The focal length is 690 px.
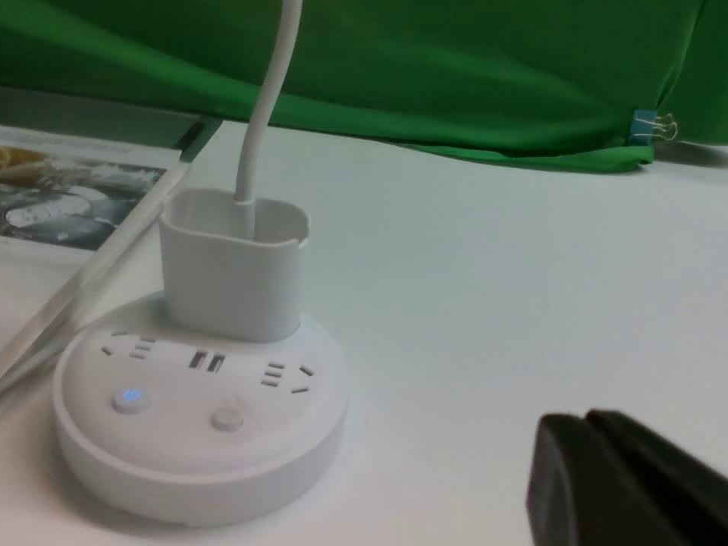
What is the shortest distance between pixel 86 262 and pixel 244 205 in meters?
0.10

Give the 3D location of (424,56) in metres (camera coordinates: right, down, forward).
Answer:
(0.048, -0.173, 0.558)

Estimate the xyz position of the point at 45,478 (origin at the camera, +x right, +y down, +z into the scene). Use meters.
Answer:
(-0.135, 0.087, 0.286)

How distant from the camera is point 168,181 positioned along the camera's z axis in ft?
1.49

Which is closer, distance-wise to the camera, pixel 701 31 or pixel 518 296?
pixel 518 296

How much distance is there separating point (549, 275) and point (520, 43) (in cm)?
19.9

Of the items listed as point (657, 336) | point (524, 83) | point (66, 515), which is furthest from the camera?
point (524, 83)

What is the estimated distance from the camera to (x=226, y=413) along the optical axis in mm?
287

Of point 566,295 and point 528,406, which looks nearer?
point 528,406

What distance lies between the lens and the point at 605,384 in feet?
1.24

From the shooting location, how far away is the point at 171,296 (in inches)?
13.05

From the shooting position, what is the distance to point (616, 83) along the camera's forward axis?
21.96 inches

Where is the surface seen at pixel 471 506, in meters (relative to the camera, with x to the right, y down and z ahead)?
(0.046, 0.101, 0.299)

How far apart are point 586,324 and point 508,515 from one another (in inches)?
6.26

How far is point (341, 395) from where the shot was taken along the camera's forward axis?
31.3 centimetres

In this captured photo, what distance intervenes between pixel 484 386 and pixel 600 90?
1.017 feet

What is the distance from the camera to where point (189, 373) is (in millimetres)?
308

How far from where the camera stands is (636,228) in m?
0.53

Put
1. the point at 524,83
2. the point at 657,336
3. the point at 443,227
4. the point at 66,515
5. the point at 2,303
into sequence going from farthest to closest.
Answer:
the point at 524,83
the point at 443,227
the point at 657,336
the point at 2,303
the point at 66,515

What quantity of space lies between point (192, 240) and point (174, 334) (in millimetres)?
52

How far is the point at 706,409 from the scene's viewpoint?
36.8 centimetres

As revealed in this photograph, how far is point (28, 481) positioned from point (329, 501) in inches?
5.01
